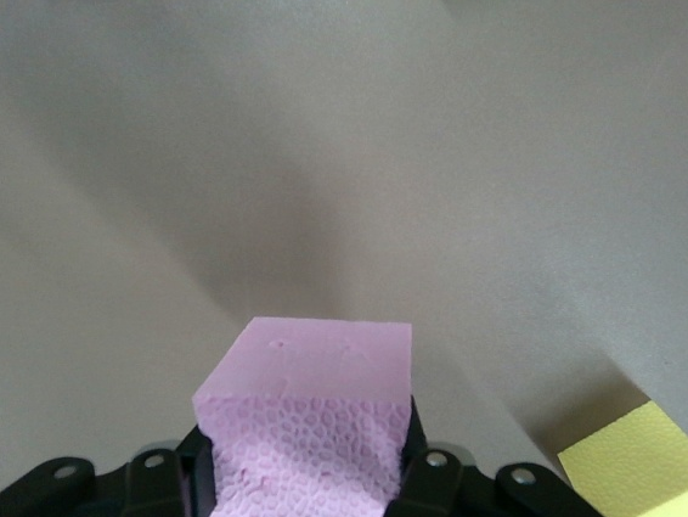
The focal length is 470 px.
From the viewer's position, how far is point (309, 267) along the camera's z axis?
10.26 inches

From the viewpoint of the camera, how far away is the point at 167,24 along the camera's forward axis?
0.238 meters

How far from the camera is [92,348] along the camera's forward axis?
28.8cm

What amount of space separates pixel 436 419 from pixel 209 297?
150 mm

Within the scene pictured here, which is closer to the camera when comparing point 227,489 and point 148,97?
point 227,489

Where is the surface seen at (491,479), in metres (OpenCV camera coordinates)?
(0.036, 0.054, 0.115)

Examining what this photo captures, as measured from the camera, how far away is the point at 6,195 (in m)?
0.269

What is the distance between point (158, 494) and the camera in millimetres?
97

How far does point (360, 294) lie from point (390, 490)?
141 mm

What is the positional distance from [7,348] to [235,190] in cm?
18.4

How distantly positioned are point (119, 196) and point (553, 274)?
9.46 inches

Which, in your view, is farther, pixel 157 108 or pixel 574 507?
pixel 157 108

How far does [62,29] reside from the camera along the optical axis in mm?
244

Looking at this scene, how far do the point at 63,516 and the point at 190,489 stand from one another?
29mm

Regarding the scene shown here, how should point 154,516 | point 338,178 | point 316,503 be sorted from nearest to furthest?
point 154,516 < point 316,503 < point 338,178

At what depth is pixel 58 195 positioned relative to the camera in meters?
0.266

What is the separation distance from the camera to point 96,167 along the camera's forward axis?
0.852 ft

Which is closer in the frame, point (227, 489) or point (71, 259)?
point (227, 489)

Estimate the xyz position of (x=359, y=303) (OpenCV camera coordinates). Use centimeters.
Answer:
(0.8, 2.5, 26.2)

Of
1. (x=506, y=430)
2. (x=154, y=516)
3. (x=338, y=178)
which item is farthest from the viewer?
(x=506, y=430)

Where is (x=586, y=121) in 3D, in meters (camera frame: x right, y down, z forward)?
(0.118, -0.067, 0.228)

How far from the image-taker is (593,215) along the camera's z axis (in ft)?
0.781

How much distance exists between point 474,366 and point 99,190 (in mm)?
233
